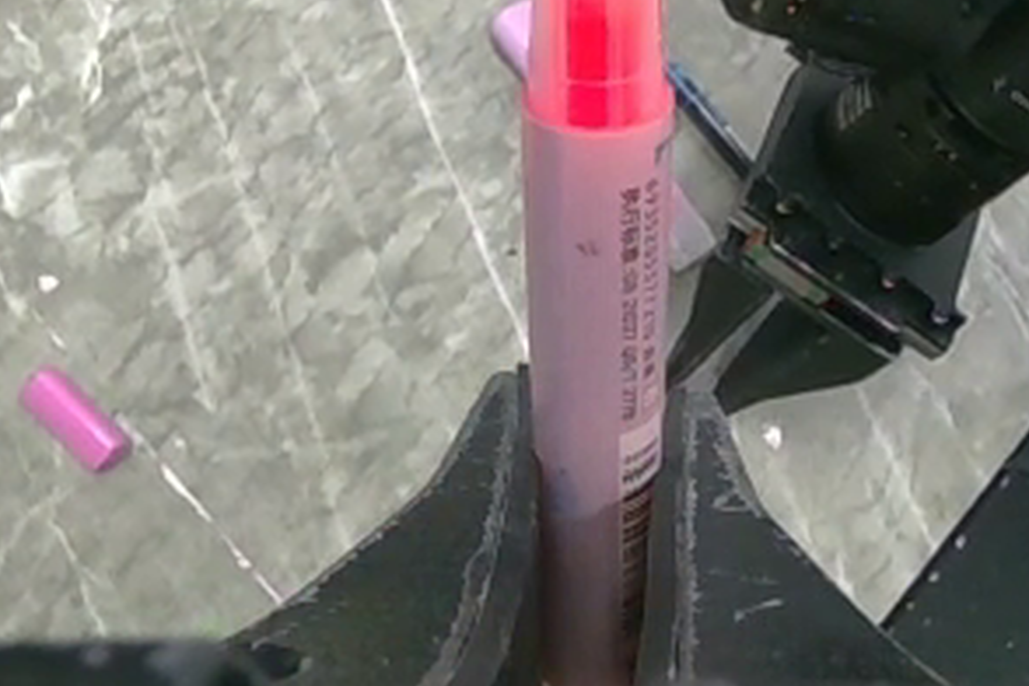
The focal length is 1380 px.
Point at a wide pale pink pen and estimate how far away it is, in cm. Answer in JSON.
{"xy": [600, 103], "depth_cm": 9.4}
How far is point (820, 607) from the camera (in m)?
0.086
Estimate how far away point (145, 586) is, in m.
0.372
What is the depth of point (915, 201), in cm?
40.5
